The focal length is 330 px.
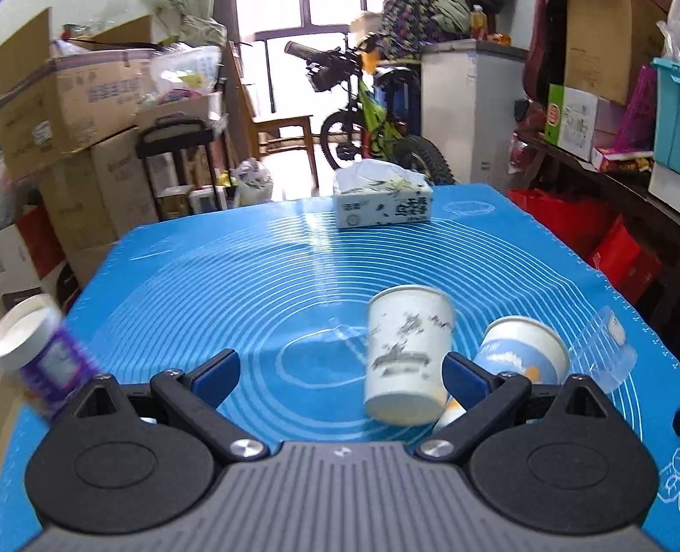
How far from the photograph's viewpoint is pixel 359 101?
50.72 inches

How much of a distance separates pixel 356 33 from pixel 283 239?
2.584 metres

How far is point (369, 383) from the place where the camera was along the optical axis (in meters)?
0.188

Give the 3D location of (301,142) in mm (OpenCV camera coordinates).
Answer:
(-256, -875, 1994)

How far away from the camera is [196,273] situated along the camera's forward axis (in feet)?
1.212

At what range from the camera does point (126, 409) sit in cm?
6.6

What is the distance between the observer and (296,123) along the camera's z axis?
1734 mm

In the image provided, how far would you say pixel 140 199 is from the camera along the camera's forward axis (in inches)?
28.40

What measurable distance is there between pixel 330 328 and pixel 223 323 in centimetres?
10.4

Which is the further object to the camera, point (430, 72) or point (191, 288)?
point (430, 72)

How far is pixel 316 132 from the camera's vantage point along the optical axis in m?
1.813

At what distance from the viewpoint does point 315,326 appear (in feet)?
0.943

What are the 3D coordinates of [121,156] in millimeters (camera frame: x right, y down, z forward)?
(-546, -297, 635)

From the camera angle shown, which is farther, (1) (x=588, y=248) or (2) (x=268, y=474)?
(1) (x=588, y=248)

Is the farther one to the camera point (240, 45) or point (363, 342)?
point (240, 45)

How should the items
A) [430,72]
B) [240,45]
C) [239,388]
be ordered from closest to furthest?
[239,388] < [430,72] < [240,45]

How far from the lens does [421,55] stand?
151.4 centimetres

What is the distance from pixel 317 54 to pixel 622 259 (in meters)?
1.269

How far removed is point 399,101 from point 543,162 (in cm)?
121.8

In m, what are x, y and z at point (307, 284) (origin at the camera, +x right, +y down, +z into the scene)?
(-0.034, 0.009, 0.339)

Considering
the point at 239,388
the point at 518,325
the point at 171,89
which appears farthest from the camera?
the point at 171,89

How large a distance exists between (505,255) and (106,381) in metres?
0.400

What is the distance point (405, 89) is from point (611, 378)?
2.042 metres
